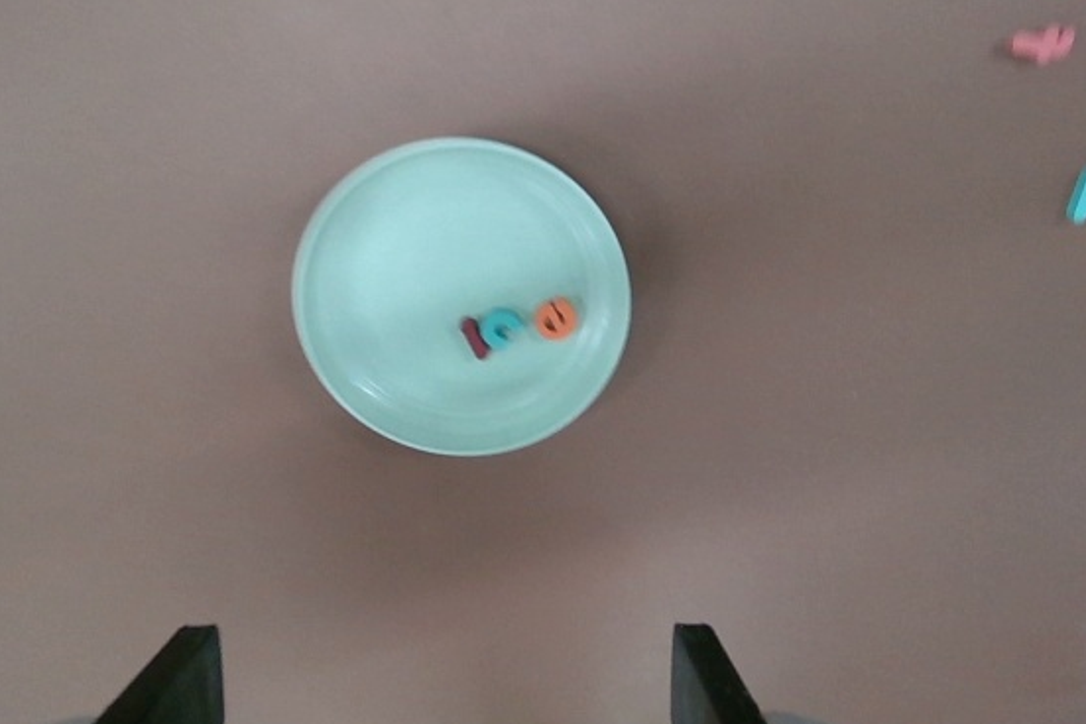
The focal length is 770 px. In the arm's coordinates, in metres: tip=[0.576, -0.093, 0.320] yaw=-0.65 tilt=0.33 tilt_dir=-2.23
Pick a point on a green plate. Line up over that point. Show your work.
Green plate: pixel (445, 231)
Spot straight below the gripper: (479, 237)
Error right in the image ≈ -0.019 m
Error up in the image ≈ 0.004 m
Image right, in the arm's axes = (cos(yaw), sin(yaw)) = (cos(-0.65), sin(-0.65)) = (0.796, -0.605)
Image up, in the arm's axes = (-sin(yaw), cos(yaw)) = (0.605, 0.796)
Move = error right × image right + error up × image up = -0.019 × (0.796, -0.605) + 0.004 × (0.605, 0.796) = (-0.013, 0.015) m
Target = tip + move = (0.576, -0.093) + (-0.013, 0.015) = (0.563, -0.078) m
Distance to move = √((-0.013)² + 0.015²) = 0.01985 m
Lined up to begin with (within 0.02 m)? 0.01985 < 0.02, so yes
